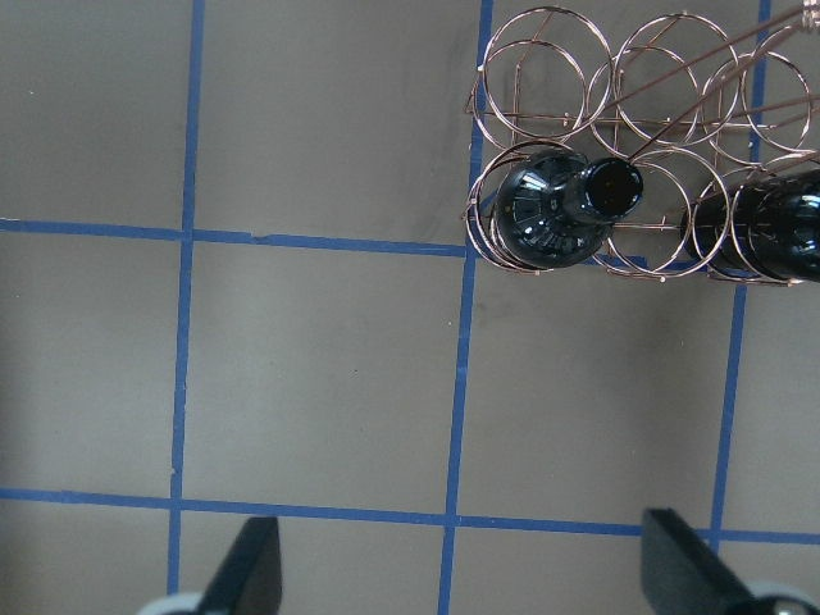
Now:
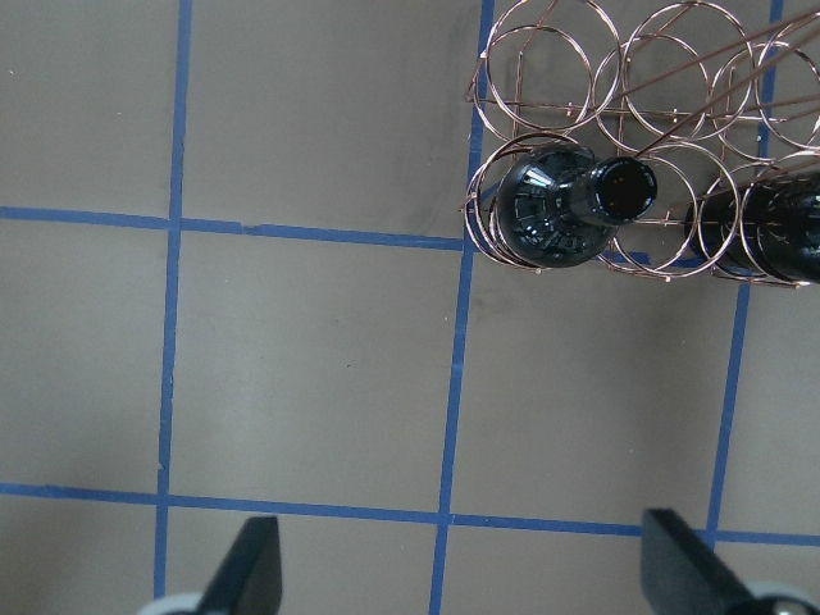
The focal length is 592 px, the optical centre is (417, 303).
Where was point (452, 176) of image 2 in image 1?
[454, 185]
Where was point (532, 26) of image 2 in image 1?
[527, 40]
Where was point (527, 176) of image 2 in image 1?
[523, 180]
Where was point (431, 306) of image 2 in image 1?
[435, 312]
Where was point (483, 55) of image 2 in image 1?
[481, 69]
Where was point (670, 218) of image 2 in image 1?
[666, 223]
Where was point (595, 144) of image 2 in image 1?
[589, 150]
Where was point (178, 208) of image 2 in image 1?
[190, 220]
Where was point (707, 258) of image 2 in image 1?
[701, 258]
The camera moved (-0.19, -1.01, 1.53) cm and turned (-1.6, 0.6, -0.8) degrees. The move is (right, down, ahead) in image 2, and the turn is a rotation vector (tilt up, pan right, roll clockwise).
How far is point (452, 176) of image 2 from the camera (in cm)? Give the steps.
In image 1: (454, 185)
Lens distortion: small
Corrected for the turn = (454, 185) rotated by (1.6, -0.6, 0.8) degrees = (450, 168)
Shift in y = 168 - 176 = -8 px, too small to triangulate
Depth by eye ≈ 49.3 cm
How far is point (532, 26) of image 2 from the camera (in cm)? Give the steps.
In image 1: (527, 40)
Lens distortion: small
Corrected for the turn = (527, 40) rotated by (1.6, -0.6, 0.8) degrees = (526, 22)
Shift in x = 526 - 532 = -6 px, too small to triangulate
Depth by eye ≈ 46.4 cm
